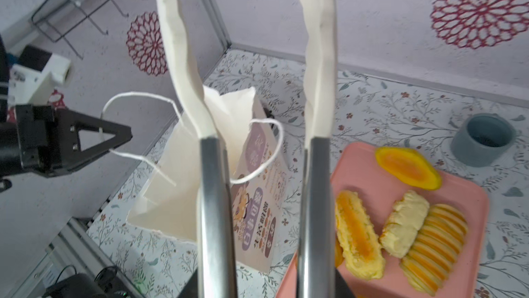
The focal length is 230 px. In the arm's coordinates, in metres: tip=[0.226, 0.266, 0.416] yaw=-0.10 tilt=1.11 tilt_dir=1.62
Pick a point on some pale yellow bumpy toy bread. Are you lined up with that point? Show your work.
Pale yellow bumpy toy bread: at (357, 237)
Spot straight below the gripper: (264, 268)
Gap right in the image ≈ 0.064 m
Gap up in the image ≈ 0.087 m
Image right, in the arm's axes = (cos(yaw), sin(yaw)) = (cos(-0.10), sin(-0.10)) = (0.995, -0.100)
Image up, in the arm's axes = (-sin(yaw), cos(yaw)) = (0.100, 0.995)
Move = gap right · image right + gap up · image up = 0.064 · (0.995, -0.100) + 0.087 · (0.100, 0.995) = (0.072, 0.080) m
Goal = tip + move = (0.226, 0.266) + (0.072, 0.080) = (0.298, 0.346) m
Distance to move = √(0.072² + 0.080²) = 0.108 m
Lined up (within 0.02 m)? 0.108 ≥ 0.02, so no
